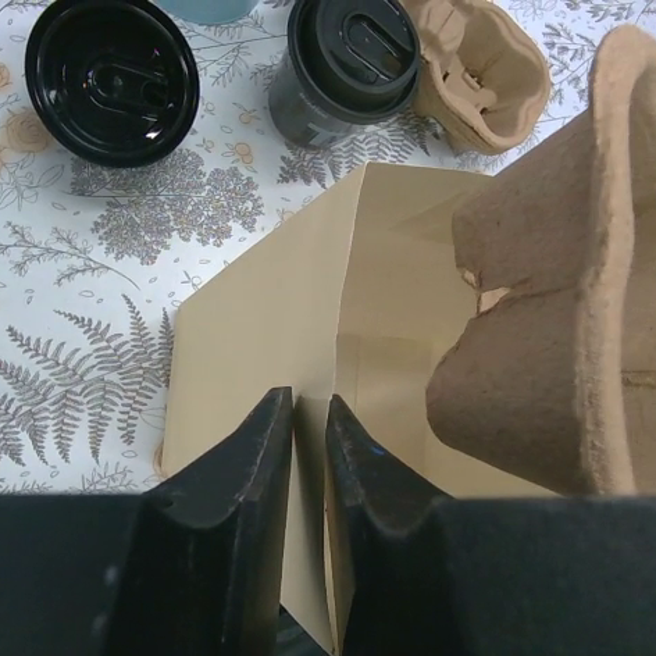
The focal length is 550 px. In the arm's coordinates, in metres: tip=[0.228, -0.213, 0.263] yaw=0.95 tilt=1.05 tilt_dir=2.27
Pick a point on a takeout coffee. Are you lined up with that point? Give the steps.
Takeout coffee: pixel (352, 63)
Spot straight below the gripper: (305, 404)
Offset right in the image ~ 0.082 m
Offset up in the image ~ 0.200 m
Image right, in the arm's axes = (cos(yaw), sin(yaw)) = (cos(0.95), sin(0.95)) = (0.582, 0.813)
Image up, in the arm's axes = (-sin(yaw), cos(yaw)) = (-0.813, 0.582)
Move = offset right * image right + offset up * image up = 0.082 * (0.582, 0.813) + 0.200 * (-0.813, 0.582) = (-0.115, 0.183) m
New position = tip + move = (0.228, -0.213) + (-0.115, 0.183) = (0.113, -0.030) m
Distance to move = sqrt((-0.115)**2 + 0.183**2) = 0.216 m
Lined up (within 0.02 m)? 0.216 >= 0.02, so no
